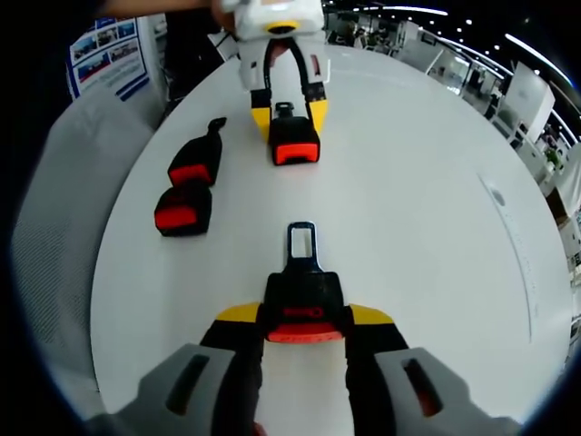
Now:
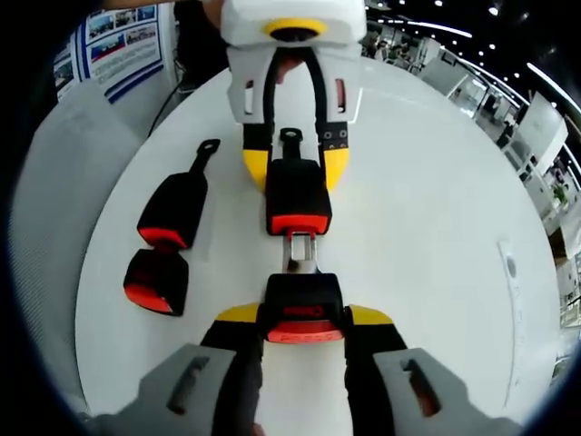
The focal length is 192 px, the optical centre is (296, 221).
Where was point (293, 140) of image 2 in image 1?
[286, 109]
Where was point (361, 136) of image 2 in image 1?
[344, 108]
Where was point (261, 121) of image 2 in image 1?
[263, 87]
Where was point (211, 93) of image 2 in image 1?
[209, 88]
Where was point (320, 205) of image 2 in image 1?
[310, 138]
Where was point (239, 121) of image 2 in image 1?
[247, 89]
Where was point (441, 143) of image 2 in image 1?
[417, 107]
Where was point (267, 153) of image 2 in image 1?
[269, 110]
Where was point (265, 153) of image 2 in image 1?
[268, 109]
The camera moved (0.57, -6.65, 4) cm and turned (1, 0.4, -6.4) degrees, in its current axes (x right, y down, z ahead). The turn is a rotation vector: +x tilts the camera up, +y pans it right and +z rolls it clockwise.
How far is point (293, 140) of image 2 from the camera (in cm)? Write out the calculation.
Same point in image 1: (286, 109)
Lens distortion: too large to triangulate
Depth ≈ 21.7 cm
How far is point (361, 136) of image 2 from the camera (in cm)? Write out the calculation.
Same point in image 1: (344, 108)
Lens distortion: too large to triangulate
Depth ≈ 25.5 cm
